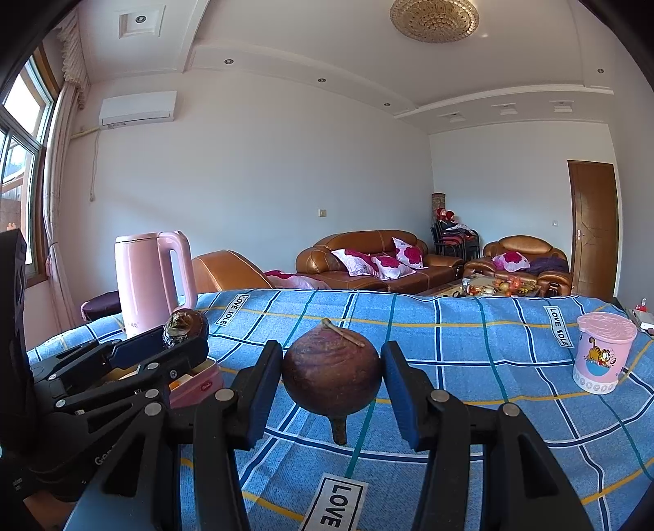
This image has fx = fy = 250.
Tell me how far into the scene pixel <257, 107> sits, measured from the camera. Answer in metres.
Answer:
The camera is 2.201 m from pixel <257, 107>.
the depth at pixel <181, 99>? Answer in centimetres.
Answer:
About 168.7 cm from the camera.
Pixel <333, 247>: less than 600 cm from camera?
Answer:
Yes.
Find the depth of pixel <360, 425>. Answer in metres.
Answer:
It's about 0.219 m away.
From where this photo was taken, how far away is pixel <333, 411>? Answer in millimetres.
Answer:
I'd say 97 mm.
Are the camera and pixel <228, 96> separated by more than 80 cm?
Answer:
Yes.
